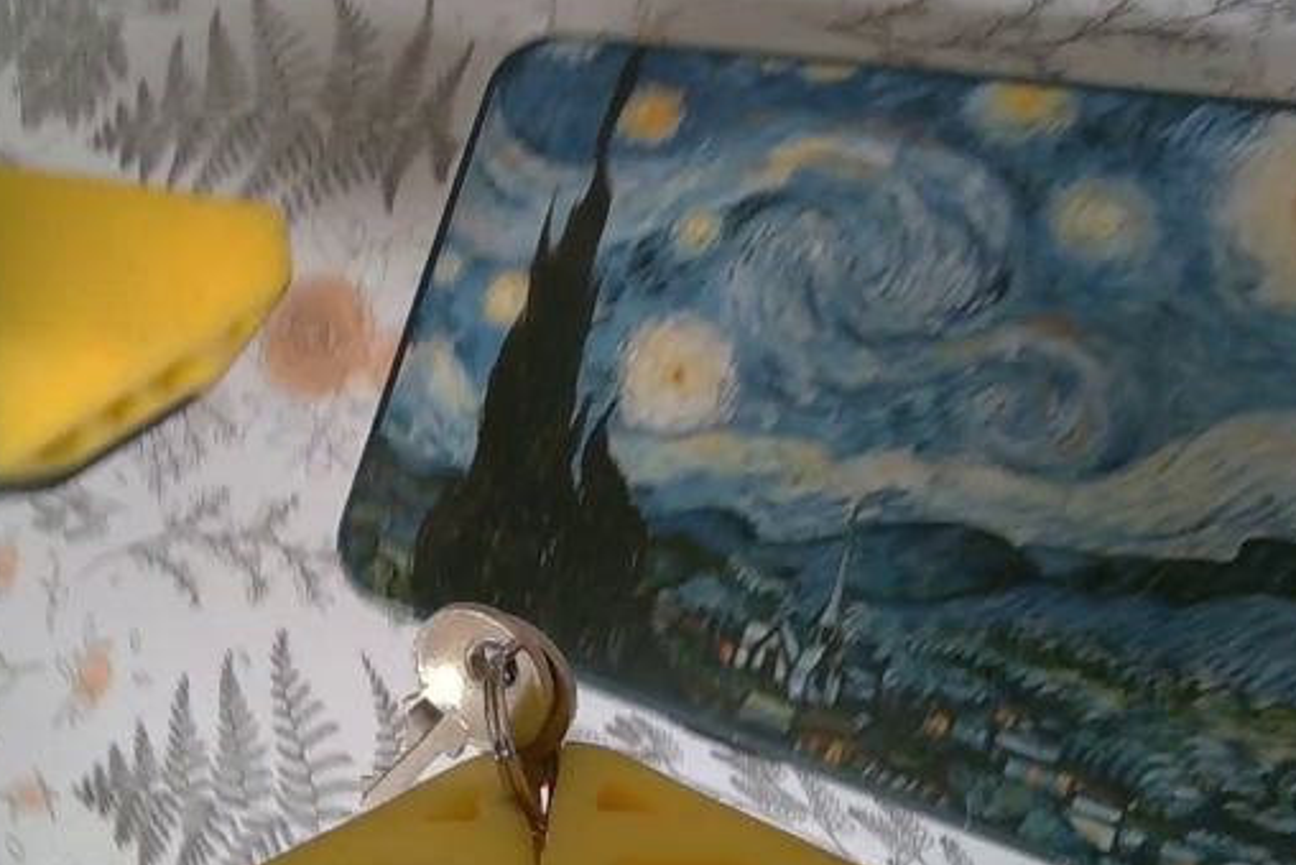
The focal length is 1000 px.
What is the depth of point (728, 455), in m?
0.183
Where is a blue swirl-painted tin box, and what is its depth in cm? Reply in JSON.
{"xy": [899, 450], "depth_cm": 17.2}
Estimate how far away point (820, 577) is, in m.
0.172
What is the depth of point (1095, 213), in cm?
16.8
